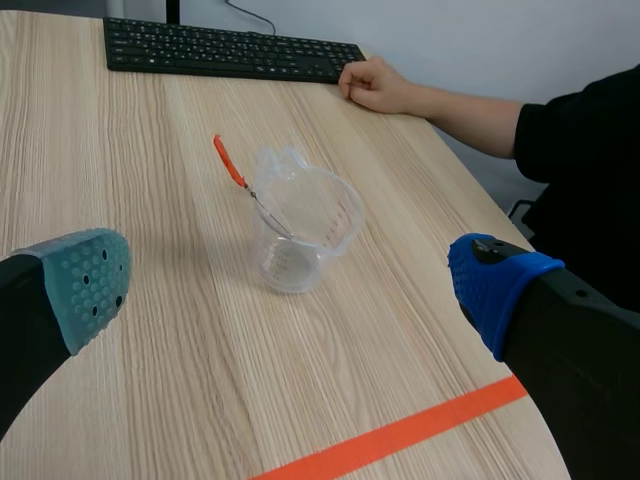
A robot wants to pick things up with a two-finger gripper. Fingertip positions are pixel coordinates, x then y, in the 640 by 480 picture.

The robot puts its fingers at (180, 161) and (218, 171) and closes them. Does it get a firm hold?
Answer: No

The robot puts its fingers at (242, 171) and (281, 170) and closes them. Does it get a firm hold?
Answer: No

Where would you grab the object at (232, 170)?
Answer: [[207, 173], [248, 169]]

